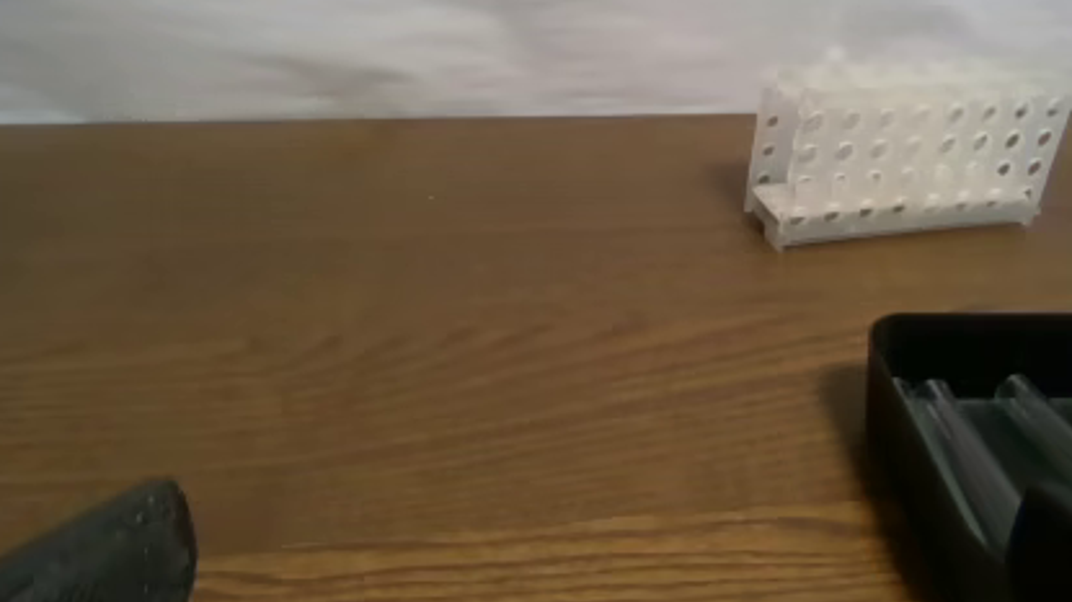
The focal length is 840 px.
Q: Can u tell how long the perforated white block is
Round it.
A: Around 18 centimeters long.
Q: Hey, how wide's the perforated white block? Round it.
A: Somewhere near 10 centimeters.
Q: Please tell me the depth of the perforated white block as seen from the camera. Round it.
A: Estimated at 47 centimeters.
